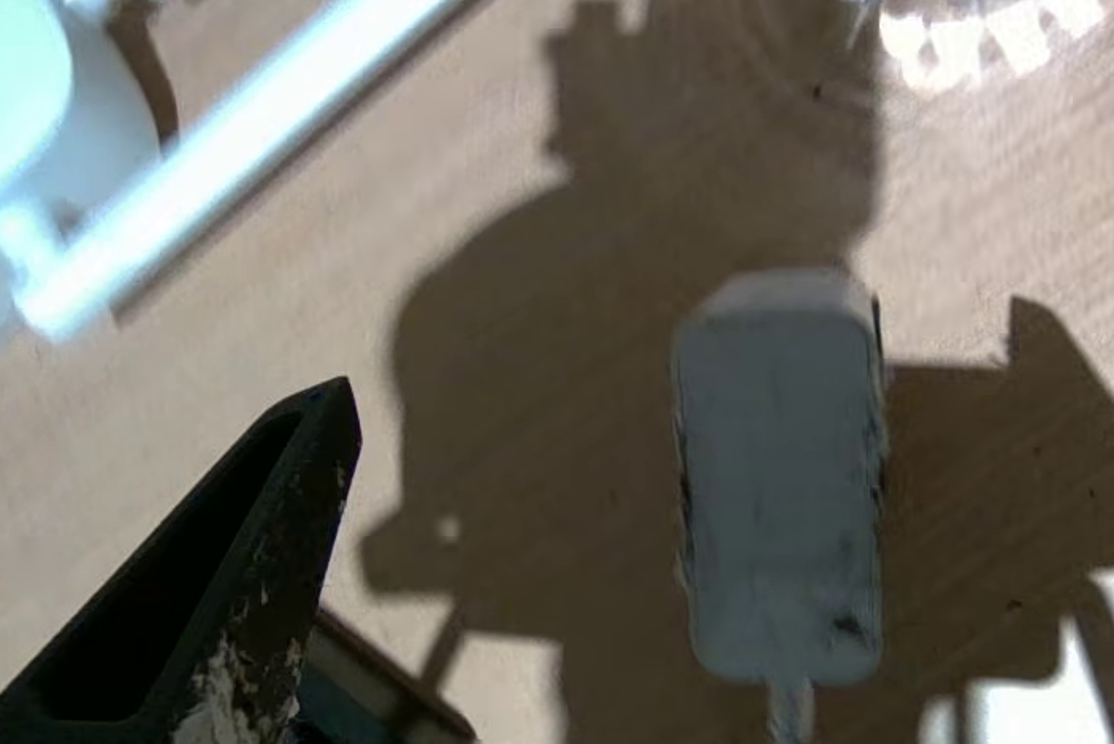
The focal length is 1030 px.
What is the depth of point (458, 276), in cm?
20.6
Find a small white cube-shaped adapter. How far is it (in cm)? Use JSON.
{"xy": [775, 346], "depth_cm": 13.8}
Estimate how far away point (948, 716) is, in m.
0.186
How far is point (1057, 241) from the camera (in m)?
0.186
